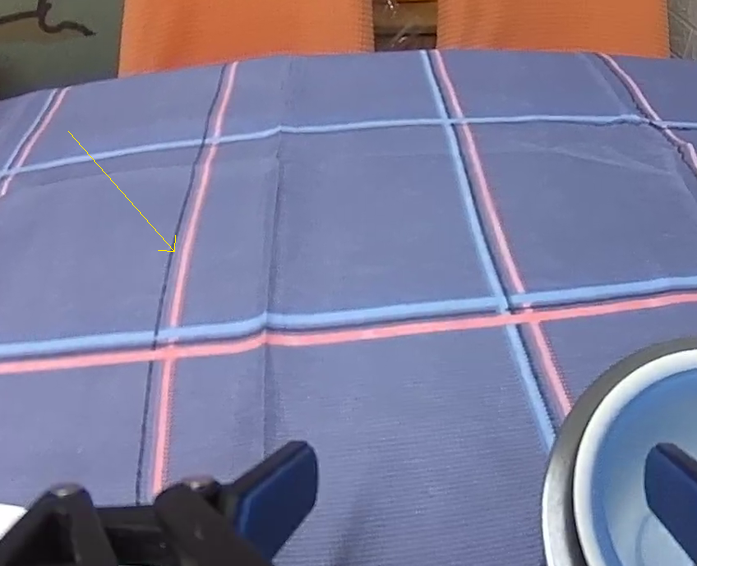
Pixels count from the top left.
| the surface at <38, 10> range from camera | 1245 mm. |
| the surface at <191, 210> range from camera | 321 mm. |
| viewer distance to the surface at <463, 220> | 303 mm. |
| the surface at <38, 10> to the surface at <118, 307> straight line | 1356 mm. |
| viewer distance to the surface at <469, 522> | 190 mm. |
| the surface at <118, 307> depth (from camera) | 272 mm. |
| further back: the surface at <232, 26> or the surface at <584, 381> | The surface at <232, 26>. |
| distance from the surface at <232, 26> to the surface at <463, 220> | 639 mm. |
